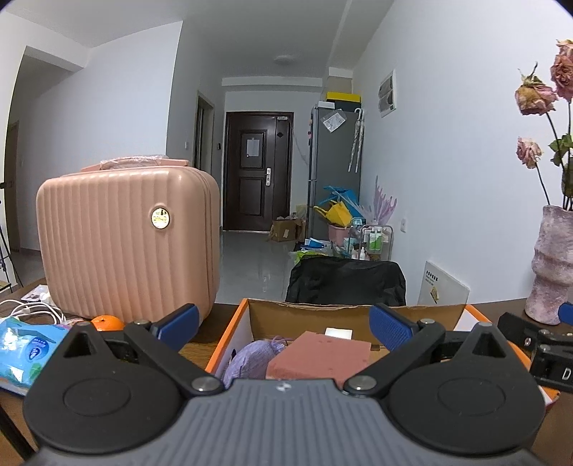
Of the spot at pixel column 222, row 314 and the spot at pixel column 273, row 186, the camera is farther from the spot at pixel column 273, row 186.
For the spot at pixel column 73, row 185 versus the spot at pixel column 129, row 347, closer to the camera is the spot at pixel column 129, row 347.
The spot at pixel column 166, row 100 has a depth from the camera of 2.16 metres.
